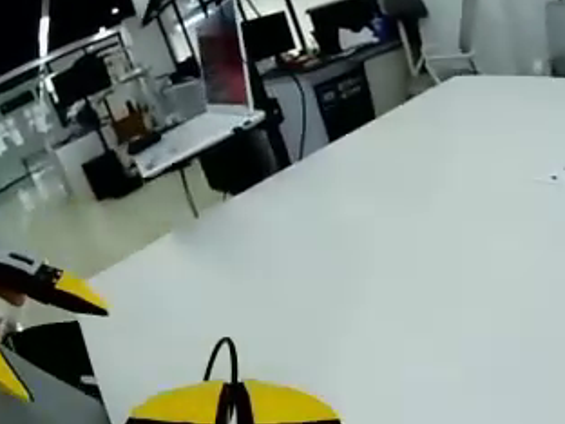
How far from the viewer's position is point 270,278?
17.28 inches

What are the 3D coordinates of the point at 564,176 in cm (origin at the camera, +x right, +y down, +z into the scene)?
(37.3, -3.9, 40.4)

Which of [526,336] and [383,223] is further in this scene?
[383,223]

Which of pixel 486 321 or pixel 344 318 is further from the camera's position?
pixel 344 318

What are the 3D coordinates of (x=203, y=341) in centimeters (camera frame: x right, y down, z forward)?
(-7.8, 13.3, 37.1)

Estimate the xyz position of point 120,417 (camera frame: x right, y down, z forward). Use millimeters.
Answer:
(-144, 196, 299)

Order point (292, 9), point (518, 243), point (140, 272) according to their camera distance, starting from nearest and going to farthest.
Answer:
point (518, 243) < point (140, 272) < point (292, 9)

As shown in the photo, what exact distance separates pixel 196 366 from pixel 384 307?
0.608 ft

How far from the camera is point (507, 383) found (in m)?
0.227

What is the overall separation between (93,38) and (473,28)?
13.558ft

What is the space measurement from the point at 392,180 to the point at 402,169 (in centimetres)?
3.6

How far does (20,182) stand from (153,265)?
452.3cm

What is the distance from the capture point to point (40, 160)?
3933 millimetres

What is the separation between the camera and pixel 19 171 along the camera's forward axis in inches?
149.84

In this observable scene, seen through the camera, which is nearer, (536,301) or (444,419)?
(444,419)

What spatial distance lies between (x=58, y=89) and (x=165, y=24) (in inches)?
80.66

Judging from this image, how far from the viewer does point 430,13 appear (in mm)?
1955

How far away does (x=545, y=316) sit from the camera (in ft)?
0.854

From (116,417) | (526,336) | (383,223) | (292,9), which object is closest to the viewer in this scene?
(526,336)

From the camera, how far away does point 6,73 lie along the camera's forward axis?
351.2 cm

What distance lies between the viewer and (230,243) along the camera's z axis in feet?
1.767

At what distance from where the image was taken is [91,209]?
289.8 cm

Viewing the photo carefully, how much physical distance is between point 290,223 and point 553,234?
345mm
